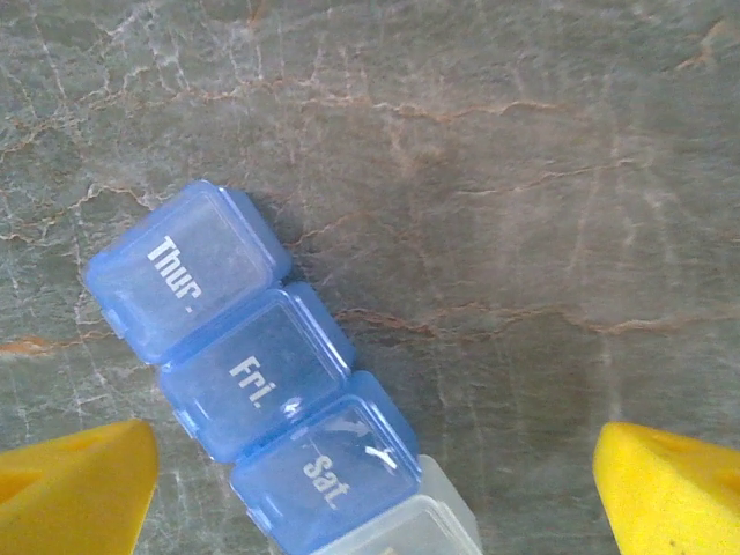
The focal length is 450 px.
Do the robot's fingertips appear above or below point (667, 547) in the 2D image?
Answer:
Above
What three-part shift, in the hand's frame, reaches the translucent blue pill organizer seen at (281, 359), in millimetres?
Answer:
Left by 21 millimeters / up by 11 millimeters / forward by 14 millimeters
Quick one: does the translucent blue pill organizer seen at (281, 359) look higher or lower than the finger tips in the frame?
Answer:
Higher
